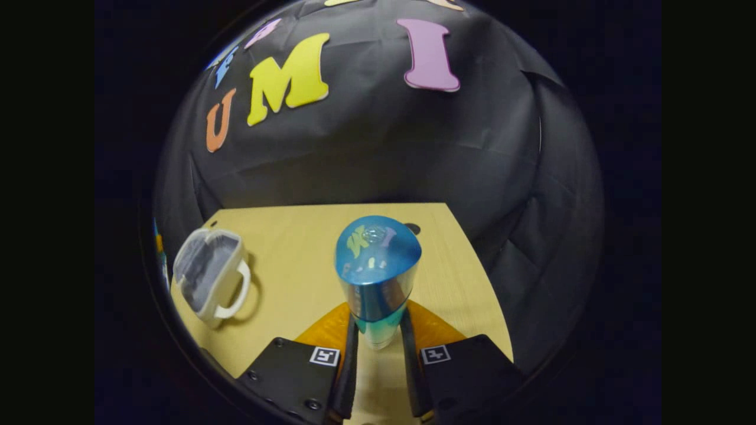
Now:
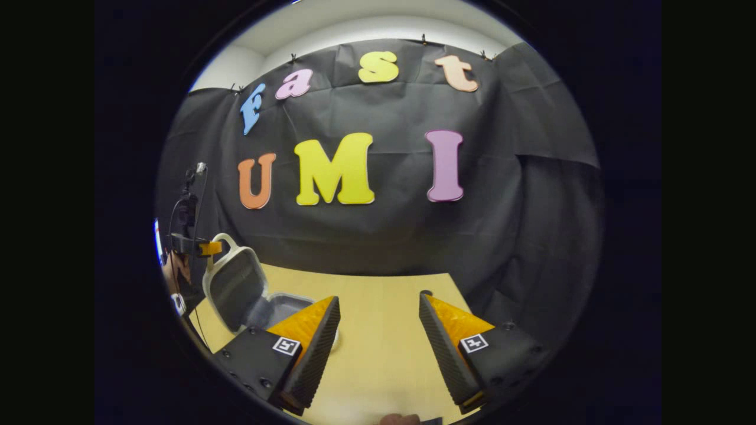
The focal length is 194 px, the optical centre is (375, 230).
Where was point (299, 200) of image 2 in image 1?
[249, 121]
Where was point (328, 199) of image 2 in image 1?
[276, 107]
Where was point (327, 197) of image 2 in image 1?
[275, 105]
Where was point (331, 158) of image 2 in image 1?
[281, 65]
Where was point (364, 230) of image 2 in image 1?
[314, 135]
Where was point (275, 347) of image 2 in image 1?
on the gripper
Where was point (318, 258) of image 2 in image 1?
[268, 180]
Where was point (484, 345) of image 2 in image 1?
on the gripper
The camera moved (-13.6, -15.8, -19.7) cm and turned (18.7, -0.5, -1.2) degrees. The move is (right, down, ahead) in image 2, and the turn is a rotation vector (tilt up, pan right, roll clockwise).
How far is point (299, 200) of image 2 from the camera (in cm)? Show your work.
In image 1: (249, 121)
Lens distortion: too large to triangulate
Depth ≈ 81.3 cm
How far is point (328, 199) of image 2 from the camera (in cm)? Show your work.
In image 1: (276, 107)
Lens distortion: too large to triangulate
Depth ≈ 79.4 cm
